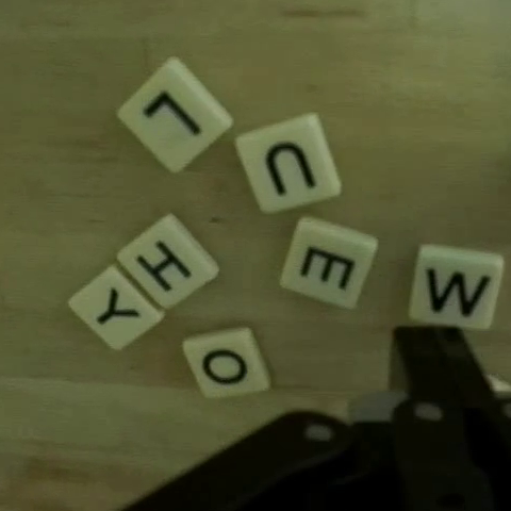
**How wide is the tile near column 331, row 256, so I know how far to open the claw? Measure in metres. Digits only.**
0.019

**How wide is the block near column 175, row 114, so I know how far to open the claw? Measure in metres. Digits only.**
0.019

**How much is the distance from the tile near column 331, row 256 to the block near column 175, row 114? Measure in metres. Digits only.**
0.047

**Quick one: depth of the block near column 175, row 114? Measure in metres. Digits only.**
0.169

